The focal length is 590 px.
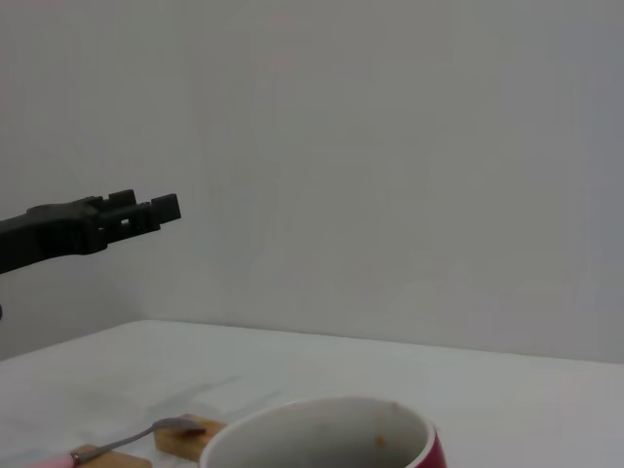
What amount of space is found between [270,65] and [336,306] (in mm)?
246

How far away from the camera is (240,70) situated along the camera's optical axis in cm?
60.5

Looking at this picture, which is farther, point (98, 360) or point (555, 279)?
point (98, 360)

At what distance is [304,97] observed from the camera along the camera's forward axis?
1.843 feet

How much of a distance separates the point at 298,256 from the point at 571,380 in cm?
28.6

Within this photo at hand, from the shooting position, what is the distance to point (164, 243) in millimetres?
739

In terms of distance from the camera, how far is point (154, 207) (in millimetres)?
394

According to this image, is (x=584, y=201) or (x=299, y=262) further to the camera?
(x=299, y=262)

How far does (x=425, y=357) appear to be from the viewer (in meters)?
0.50

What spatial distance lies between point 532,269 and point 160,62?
1.521ft

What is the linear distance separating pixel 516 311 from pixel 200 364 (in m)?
0.29

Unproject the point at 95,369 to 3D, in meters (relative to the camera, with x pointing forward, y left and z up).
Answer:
(0.600, 0.226, -0.135)

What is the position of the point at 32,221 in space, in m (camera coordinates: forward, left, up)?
(0.370, 0.177, 0.009)

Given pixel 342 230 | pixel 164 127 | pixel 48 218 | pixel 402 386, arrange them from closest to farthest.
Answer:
pixel 48 218 → pixel 402 386 → pixel 342 230 → pixel 164 127

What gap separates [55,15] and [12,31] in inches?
4.49

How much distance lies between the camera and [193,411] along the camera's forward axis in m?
0.45

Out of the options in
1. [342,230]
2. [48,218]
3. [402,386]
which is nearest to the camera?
[48,218]

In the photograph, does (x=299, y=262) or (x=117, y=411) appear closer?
(x=117, y=411)

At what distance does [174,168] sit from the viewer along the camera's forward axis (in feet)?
2.29

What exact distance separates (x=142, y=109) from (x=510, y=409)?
535mm

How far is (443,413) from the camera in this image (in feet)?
1.27

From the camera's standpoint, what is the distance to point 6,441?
1.430 feet

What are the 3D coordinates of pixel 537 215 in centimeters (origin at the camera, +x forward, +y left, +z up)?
(45.0, -16.6, 1.5)
